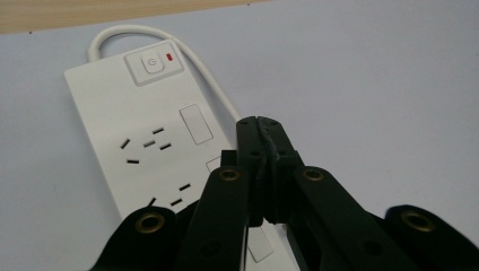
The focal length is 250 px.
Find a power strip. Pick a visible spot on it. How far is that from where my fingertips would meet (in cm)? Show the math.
Where the fingertips would meet: pixel (261, 140), depth ≈ 11.2 cm
Power strip: pixel (158, 140), depth ≈ 17.1 cm
Ahead = object depth - fingertip depth = 17.1 - 11.2 = 5.9 cm
Right of the fingertips ≈ -6.6 cm
Down from the fingertips ≈ 0.1 cm
Total distance = √(ahead² + right² + down²) = √(5.9² + (-6.6)² + 0.1²) = 8.9 cm
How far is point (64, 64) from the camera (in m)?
0.201
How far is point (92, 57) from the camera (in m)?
0.196
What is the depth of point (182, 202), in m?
0.161
